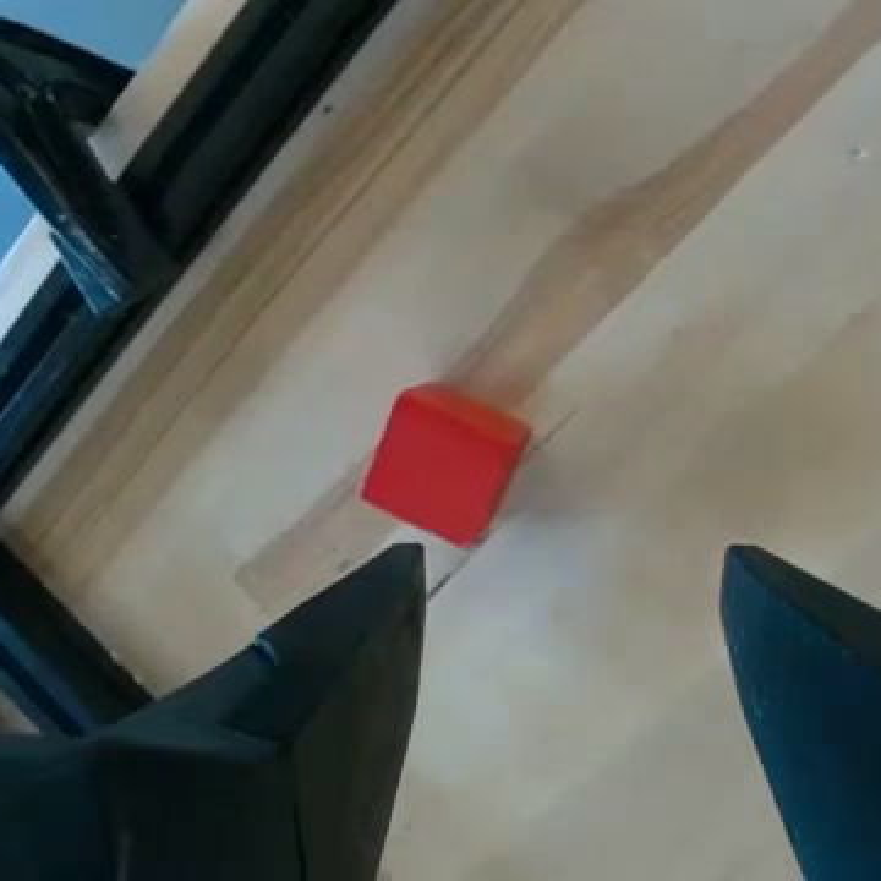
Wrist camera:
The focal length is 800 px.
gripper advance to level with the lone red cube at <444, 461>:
8 cm
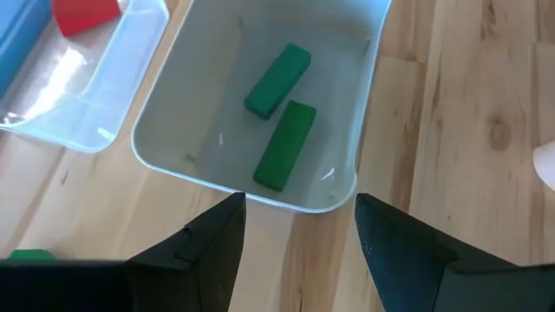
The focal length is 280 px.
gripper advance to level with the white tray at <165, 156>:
9 cm
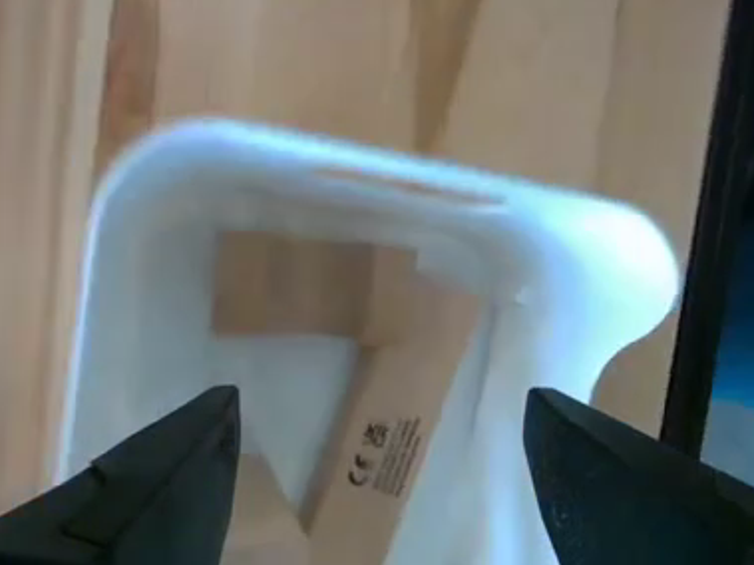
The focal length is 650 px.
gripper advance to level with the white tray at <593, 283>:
12 cm
